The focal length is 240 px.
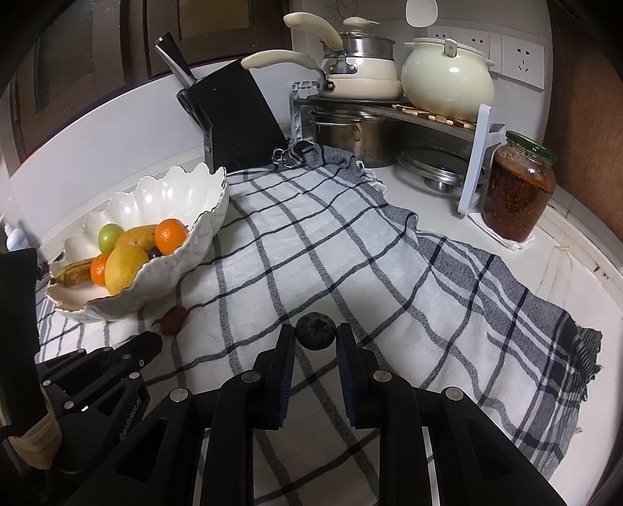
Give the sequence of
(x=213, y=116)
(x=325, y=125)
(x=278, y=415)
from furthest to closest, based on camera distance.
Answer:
1. (x=325, y=125)
2. (x=213, y=116)
3. (x=278, y=415)

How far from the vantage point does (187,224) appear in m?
0.30

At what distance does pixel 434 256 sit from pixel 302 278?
0.457ft

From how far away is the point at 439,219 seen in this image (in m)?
0.30

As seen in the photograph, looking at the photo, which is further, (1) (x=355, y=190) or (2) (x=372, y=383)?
(1) (x=355, y=190)

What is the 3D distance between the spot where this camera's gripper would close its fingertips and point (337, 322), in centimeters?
7.0

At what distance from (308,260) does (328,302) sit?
0.188ft

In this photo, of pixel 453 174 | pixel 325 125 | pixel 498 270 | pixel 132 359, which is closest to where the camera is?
pixel 132 359

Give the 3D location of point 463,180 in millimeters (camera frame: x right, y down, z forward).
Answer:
(217, -127, 285)

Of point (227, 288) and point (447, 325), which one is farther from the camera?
point (227, 288)

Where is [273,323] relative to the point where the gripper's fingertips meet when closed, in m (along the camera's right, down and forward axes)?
(-0.036, 0.011, 0.068)

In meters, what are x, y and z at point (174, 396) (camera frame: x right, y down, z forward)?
(-0.046, 0.042, 0.060)

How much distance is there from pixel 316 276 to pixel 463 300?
145mm

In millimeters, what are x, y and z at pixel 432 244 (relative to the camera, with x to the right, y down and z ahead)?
(126, -25, 236)

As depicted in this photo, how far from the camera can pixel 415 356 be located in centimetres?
16.7

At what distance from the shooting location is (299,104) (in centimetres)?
43.3

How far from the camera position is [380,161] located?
421 millimetres

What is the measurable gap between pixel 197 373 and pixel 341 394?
0.374ft

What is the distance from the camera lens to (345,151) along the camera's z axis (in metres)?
0.39

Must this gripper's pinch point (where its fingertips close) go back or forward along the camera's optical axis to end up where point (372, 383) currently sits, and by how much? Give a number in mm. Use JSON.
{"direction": "back", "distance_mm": 58}

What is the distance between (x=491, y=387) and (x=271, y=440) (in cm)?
17.0

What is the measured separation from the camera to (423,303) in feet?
0.65

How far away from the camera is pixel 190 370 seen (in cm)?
16.4

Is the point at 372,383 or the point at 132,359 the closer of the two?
the point at 372,383

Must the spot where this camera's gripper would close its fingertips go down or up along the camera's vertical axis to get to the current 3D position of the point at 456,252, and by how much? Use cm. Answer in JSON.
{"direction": "up", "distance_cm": 5.2}

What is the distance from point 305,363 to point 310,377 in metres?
0.01

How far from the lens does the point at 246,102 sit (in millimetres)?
336
